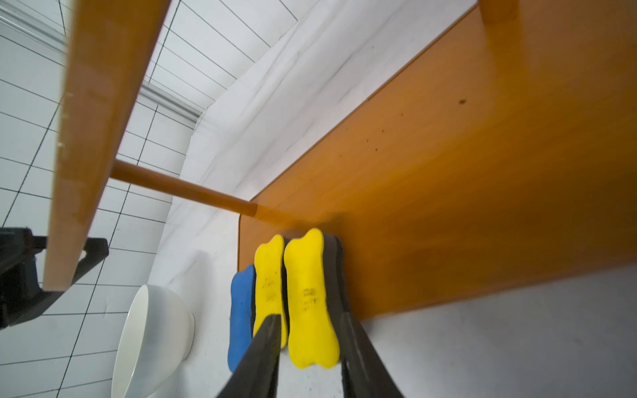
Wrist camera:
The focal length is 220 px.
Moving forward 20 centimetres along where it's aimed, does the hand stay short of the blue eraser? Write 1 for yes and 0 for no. 0
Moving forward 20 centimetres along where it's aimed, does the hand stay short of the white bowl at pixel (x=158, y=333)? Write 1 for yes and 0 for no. 0
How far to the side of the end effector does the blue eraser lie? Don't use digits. Left: six centimetres.
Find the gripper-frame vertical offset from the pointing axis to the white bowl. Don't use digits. Down: fifteen centimetres.
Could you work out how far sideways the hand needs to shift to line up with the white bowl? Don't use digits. Left: seventeen centimetres.
